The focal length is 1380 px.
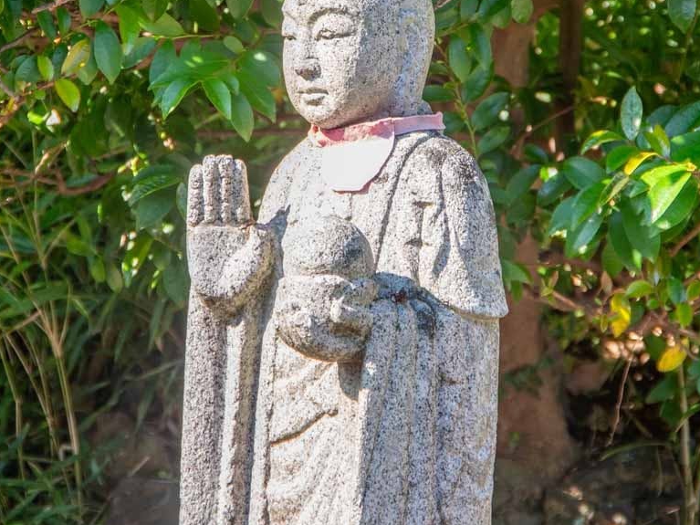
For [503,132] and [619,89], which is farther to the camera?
[619,89]

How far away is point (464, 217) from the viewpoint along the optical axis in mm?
3062

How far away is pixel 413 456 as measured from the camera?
302cm

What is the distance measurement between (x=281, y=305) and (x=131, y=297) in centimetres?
311

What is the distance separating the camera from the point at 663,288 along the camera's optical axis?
457cm

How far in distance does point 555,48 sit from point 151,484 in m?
2.58

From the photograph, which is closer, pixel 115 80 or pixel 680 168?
pixel 680 168

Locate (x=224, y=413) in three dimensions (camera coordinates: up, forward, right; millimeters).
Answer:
(-349, 3201, -290)

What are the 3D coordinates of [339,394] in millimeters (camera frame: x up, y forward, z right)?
(-290, 3019, -22)

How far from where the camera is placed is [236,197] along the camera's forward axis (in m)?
3.11

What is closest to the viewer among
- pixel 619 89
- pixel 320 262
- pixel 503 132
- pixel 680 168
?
pixel 320 262

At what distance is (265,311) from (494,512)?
2499 mm

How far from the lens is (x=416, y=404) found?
303 cm

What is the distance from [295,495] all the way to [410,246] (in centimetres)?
61

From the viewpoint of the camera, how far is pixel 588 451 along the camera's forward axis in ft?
18.6

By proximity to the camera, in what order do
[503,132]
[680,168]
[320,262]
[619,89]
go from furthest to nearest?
[619,89], [503,132], [680,168], [320,262]

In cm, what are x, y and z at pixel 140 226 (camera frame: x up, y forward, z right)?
(11, 437, -67)

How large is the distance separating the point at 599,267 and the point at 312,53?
2.26m

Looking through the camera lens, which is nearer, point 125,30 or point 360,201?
point 360,201

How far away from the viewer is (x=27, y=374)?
5911 mm

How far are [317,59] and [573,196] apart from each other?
1.15 m

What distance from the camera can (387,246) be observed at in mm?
3109

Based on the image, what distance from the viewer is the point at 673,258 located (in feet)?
16.1
